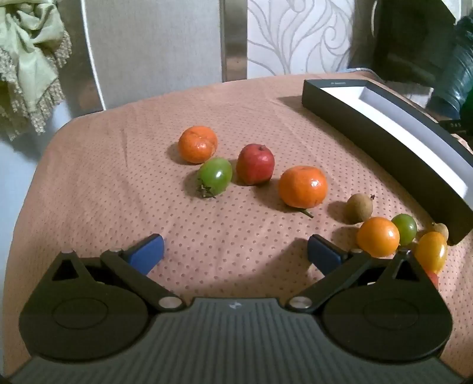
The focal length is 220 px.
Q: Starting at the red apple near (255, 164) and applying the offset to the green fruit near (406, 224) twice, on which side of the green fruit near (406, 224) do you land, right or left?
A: right
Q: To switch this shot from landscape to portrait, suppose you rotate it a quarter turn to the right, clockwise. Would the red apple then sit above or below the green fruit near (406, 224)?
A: above
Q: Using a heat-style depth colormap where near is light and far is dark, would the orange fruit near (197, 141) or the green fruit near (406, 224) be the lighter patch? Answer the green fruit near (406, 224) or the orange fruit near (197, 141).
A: the green fruit
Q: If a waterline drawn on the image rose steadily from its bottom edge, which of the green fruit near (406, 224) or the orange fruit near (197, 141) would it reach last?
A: the orange fruit
